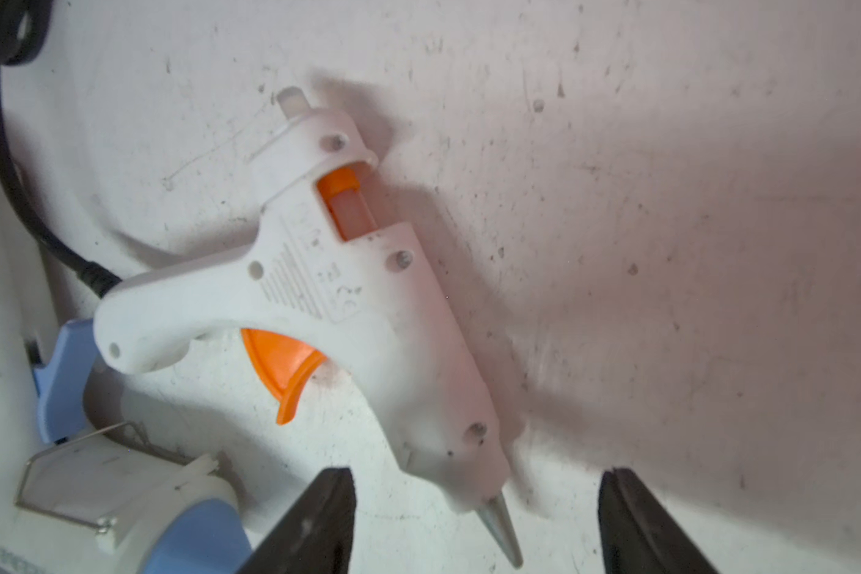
Operator: How far must the end effector move forward until its tips are level with the glue gun? I need it in m. No need to be exact.
Robot: 0.03m
Operator: What left/right and up/down correction puts the glue gun dead ahead of the jaws?
Options: 0.04m left, 0.04m down | 0.04m right, 0.04m down | 0.04m right, 0.04m up | 0.04m left, 0.04m up
Robot: 0.04m left, 0.04m up
